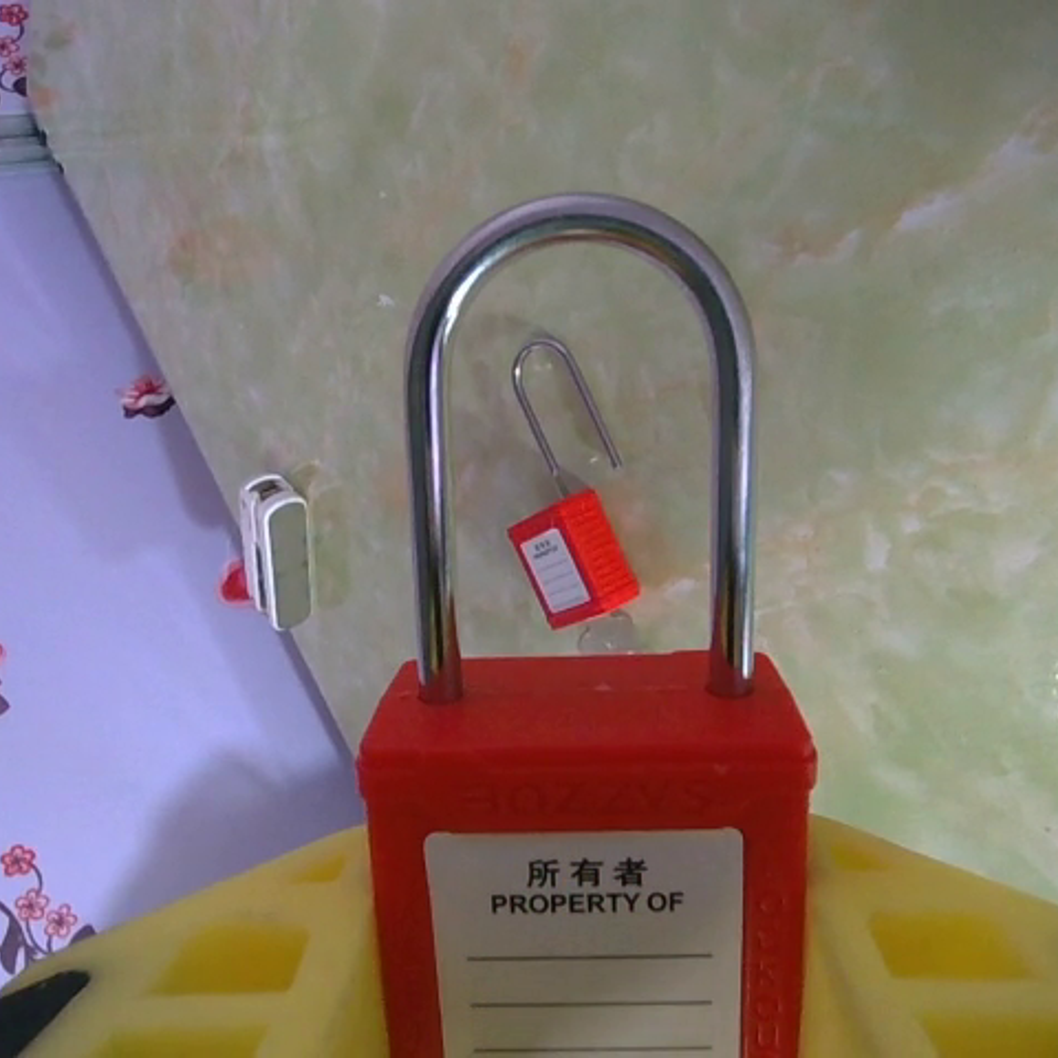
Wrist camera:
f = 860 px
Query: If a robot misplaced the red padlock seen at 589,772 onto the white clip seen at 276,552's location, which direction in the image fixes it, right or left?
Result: right
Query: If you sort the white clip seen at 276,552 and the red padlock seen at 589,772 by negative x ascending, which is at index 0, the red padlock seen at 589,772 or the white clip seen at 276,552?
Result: the red padlock
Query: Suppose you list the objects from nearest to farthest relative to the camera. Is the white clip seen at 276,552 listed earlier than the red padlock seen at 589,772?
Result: no
